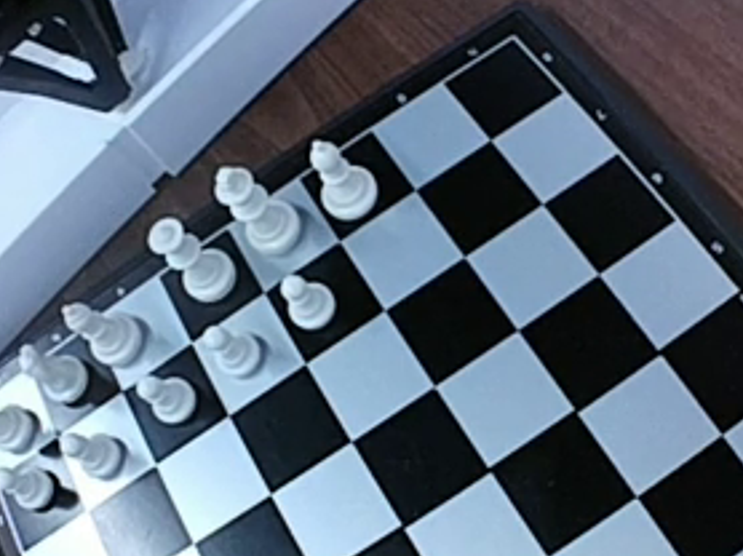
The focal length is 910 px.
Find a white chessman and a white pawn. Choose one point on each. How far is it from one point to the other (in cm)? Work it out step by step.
White chessman: pixel (268, 220), depth: about 31.4 cm
White pawn: pixel (209, 273), depth: about 31.4 cm
Difference across the image: about 2.8 cm
Depth difference = 31.4 - 31.4 = 0.0 cm
Distance = sqrt(difference across the image^2 + depth difference^2) = sqrt(2.8^2 + 0.0^2) = 2.8 cm
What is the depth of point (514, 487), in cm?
26.4
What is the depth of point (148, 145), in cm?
34.1
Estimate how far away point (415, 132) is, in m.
0.32
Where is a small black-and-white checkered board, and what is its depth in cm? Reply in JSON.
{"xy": [567, 421], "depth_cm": 26.8}
